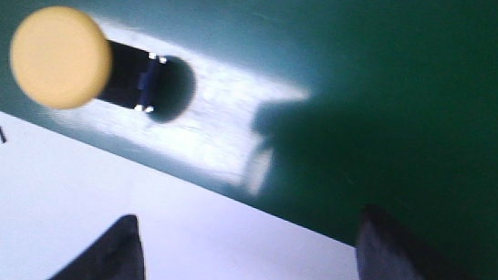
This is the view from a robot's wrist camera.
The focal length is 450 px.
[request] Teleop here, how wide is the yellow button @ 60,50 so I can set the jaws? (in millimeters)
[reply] 36 mm
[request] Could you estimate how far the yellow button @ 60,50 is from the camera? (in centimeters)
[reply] 15.8 cm
